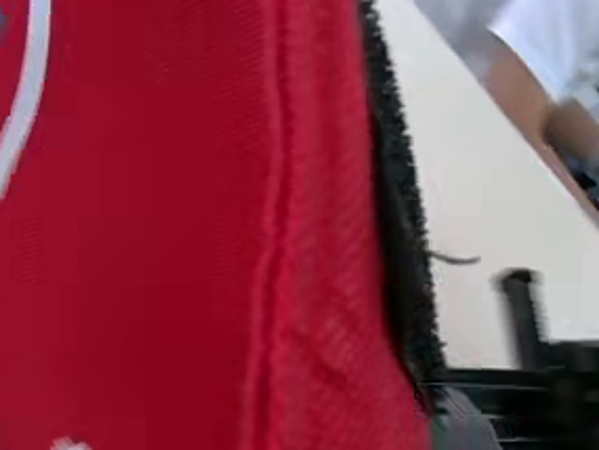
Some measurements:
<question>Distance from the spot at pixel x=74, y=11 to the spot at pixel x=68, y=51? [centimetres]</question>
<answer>0.6 cm</answer>
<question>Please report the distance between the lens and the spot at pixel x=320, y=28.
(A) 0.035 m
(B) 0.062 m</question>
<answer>B</answer>
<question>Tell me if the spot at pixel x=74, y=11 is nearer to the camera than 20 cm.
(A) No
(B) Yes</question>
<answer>B</answer>
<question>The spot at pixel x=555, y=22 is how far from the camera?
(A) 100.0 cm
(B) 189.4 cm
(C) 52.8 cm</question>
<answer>A</answer>
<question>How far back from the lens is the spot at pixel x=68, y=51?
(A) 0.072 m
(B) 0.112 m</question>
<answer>B</answer>
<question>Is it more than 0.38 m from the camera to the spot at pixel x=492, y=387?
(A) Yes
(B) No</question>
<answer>B</answer>
